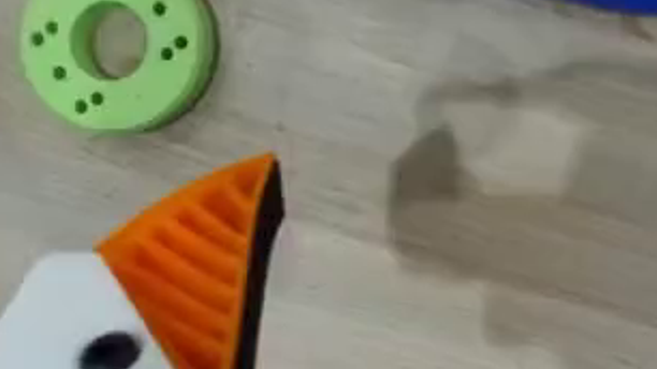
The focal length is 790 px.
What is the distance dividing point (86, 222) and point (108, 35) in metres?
0.10

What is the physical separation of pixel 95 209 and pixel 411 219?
161mm

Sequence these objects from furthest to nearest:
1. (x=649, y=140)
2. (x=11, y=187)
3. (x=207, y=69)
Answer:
(x=11, y=187) → (x=207, y=69) → (x=649, y=140)

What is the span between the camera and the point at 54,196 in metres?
0.43

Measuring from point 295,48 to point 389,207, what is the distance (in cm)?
9.3

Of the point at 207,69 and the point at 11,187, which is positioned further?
the point at 11,187

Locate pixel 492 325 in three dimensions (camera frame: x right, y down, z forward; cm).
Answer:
(8.3, 7.2, 39.5)

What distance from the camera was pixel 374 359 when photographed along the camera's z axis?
0.41 metres

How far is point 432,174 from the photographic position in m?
0.39

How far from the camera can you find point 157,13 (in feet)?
1.31

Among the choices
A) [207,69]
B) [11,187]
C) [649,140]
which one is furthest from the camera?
[11,187]

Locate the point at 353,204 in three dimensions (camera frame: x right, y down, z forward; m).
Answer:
(0.013, 0.010, 0.404)

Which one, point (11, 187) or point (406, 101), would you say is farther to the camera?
point (11, 187)

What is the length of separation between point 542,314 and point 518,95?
112mm

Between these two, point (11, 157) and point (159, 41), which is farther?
point (11, 157)

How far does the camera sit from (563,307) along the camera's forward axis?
38.7cm

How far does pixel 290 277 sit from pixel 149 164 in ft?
0.30

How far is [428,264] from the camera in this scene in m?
0.40

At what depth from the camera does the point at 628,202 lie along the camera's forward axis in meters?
0.38

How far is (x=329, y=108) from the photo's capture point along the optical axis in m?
0.40

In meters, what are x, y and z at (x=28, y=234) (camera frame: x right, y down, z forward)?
(-0.149, 0.025, 0.439)

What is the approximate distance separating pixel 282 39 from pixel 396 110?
6.7cm

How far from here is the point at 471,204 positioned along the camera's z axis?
392 mm
